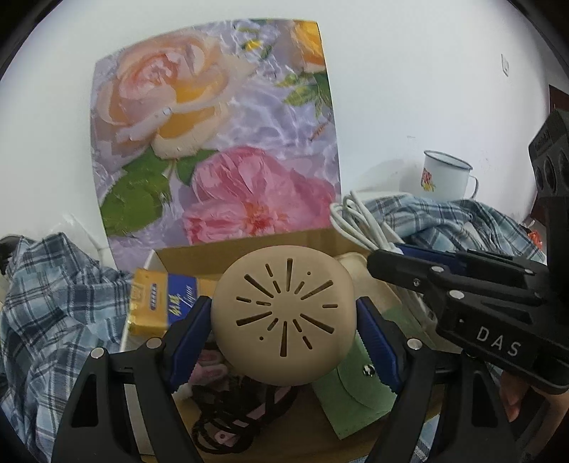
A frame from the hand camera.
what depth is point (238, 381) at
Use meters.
0.128 meters
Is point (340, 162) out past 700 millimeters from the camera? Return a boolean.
false
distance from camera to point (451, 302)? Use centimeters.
6.3 centimeters
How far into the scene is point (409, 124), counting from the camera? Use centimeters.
35.7 centimeters
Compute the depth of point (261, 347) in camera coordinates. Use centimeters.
9.2 centimeters
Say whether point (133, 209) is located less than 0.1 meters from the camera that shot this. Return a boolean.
false
